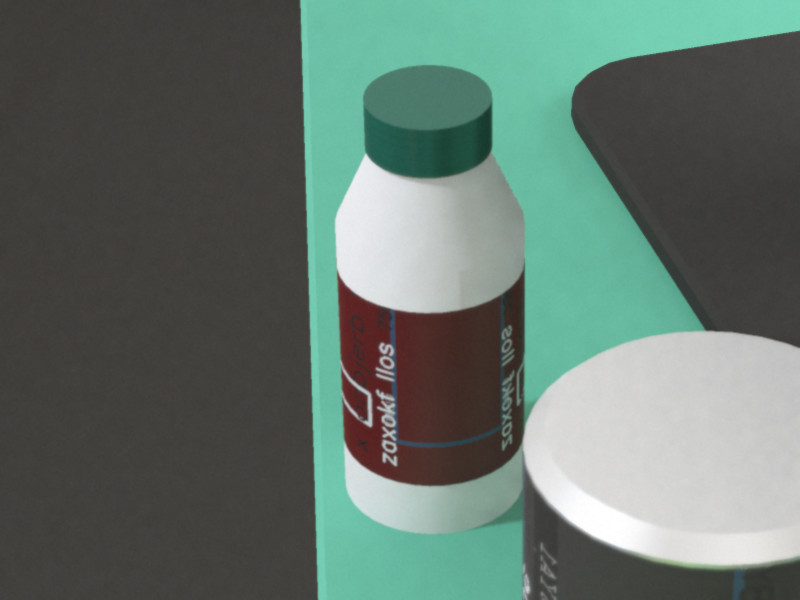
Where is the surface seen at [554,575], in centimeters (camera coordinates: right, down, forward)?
(3.0, 5.3, 55.2)

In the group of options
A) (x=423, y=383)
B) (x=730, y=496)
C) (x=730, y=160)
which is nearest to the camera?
(x=730, y=496)

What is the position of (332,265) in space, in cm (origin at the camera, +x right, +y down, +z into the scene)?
(-1.9, -1.0, 80.6)

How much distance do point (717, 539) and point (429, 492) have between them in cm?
17.7

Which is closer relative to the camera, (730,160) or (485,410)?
(485,410)

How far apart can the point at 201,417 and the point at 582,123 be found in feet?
4.140

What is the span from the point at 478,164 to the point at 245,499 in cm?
136.6

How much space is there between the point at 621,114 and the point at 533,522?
0.316m

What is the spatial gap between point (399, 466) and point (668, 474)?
16.0 cm

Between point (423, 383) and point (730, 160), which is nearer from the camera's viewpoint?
point (423, 383)

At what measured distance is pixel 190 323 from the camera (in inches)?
86.27

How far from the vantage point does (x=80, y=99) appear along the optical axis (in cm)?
247.9

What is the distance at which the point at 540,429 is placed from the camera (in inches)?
21.94

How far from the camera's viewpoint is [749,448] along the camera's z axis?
55.0 cm

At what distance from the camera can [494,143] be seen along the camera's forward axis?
0.859 meters

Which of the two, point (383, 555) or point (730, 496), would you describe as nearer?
point (730, 496)

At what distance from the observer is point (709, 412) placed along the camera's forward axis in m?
0.560

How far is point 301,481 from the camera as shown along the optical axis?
2024 millimetres

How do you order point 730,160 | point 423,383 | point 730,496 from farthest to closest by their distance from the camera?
1. point 730,160
2. point 423,383
3. point 730,496

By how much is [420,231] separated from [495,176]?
23mm

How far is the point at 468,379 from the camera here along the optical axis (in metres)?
0.680

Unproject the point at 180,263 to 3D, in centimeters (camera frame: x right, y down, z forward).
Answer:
(-17.4, -2.9, 226.1)

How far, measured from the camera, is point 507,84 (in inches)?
34.96
